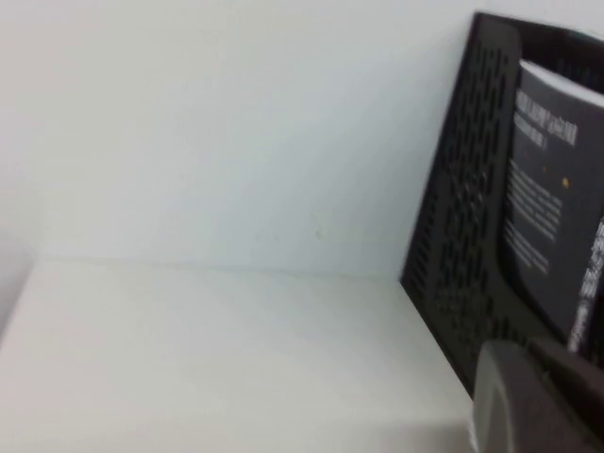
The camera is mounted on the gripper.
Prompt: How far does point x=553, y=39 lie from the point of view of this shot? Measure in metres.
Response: 0.51 meters

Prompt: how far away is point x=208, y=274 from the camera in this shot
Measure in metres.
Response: 0.61 meters

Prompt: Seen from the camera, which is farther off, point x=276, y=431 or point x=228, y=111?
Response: Point x=228, y=111

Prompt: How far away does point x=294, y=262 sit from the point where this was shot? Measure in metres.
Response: 0.62 meters

